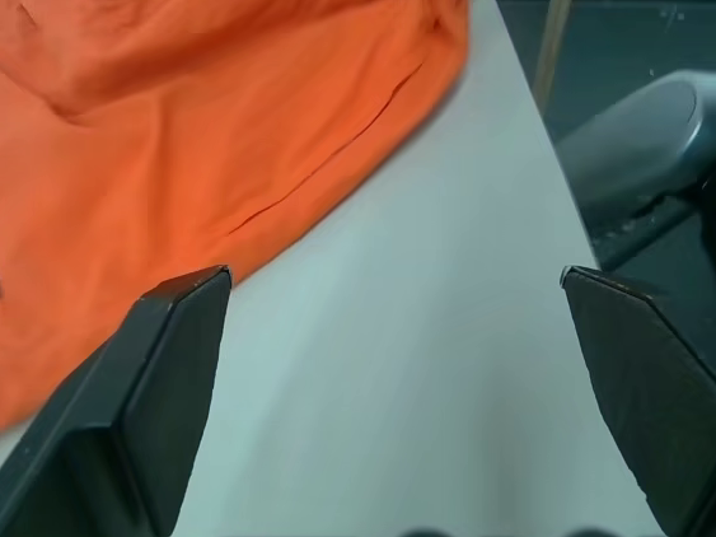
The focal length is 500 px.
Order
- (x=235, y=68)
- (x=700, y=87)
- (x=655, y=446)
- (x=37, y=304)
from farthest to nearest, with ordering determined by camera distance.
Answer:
(x=700, y=87), (x=235, y=68), (x=37, y=304), (x=655, y=446)

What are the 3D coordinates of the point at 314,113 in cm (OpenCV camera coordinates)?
(-2.2, -7.6, 24.2)

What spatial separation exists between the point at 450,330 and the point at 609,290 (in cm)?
10.7

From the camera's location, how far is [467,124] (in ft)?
0.79

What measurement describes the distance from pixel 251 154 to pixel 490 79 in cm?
12.7

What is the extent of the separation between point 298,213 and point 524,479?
13.3cm

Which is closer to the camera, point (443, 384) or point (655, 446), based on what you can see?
point (655, 446)

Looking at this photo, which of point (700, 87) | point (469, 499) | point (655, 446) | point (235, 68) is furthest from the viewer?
point (700, 87)

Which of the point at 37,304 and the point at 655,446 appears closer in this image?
the point at 655,446

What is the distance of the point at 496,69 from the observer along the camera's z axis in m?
0.26

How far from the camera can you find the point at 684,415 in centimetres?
6.7

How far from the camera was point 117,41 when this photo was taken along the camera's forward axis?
0.28 m

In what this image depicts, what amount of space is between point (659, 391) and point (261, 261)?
166mm

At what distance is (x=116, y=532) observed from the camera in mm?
63

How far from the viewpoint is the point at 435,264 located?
20.7cm

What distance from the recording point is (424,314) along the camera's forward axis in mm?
196

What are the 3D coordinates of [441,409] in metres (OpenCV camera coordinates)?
(0.029, 0.049, 0.177)

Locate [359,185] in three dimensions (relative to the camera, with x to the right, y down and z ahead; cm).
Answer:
(0.0, -3.9, 23.4)

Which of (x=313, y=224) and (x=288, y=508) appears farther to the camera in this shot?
(x=313, y=224)

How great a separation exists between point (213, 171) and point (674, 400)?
21.1 cm

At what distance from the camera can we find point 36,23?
0.30 meters

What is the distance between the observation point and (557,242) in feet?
0.67

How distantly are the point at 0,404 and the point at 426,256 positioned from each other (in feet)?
0.59
